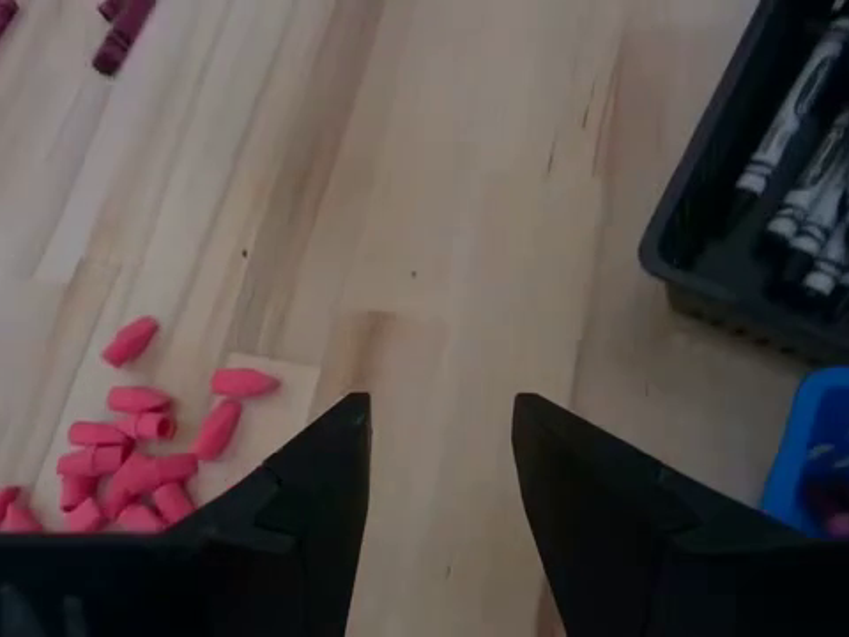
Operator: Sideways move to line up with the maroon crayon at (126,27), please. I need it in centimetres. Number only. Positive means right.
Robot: -16.5
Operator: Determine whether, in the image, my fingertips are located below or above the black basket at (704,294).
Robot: below
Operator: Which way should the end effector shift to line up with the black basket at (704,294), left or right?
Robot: right
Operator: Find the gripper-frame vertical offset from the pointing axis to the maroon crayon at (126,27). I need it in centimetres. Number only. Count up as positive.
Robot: 10.3
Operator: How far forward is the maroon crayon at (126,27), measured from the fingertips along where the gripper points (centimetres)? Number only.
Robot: 26.1
